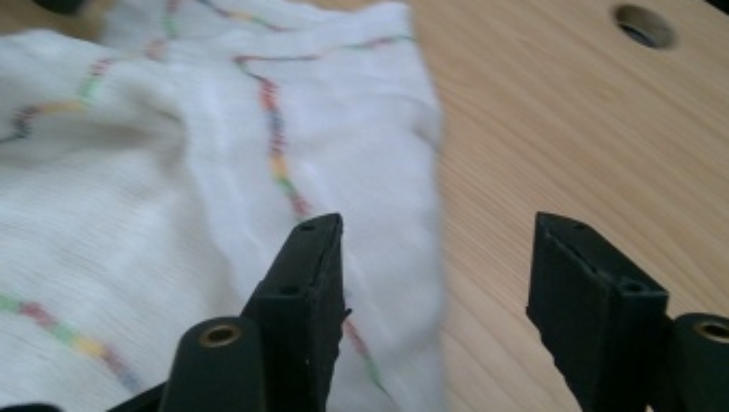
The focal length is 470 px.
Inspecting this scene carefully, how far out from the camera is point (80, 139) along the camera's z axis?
7.78 inches

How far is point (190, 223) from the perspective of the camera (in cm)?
18.5

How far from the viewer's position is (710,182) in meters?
0.25

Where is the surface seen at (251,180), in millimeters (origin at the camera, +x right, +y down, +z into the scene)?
(-43, -10, 185)

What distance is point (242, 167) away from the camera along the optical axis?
18.7 cm

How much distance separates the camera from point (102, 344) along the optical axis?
158 mm

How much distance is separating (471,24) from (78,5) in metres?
0.20

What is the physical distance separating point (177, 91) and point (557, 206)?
6.99 inches

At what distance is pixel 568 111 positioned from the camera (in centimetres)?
25.8

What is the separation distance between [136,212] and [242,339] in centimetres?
13.8

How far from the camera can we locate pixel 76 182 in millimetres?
187

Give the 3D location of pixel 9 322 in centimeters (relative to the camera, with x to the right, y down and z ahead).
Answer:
(-11.4, 3.8, 15.7)

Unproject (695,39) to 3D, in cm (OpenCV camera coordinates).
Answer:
(23.8, -12.0, 32.1)

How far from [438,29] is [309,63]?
90 millimetres

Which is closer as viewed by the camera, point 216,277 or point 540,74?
point 216,277

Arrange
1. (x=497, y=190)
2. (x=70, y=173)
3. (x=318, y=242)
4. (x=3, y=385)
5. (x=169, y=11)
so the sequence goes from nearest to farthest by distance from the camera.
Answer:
(x=318, y=242) → (x=3, y=385) → (x=70, y=173) → (x=497, y=190) → (x=169, y=11)

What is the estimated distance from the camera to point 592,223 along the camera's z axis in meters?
0.22

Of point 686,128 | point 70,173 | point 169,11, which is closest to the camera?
point 70,173

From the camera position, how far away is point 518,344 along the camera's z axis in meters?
0.18

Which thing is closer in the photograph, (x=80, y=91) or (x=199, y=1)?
(x=80, y=91)

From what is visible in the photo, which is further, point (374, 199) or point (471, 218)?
point (471, 218)

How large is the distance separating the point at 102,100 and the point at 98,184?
36 mm

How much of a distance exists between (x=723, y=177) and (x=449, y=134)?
0.533 ft
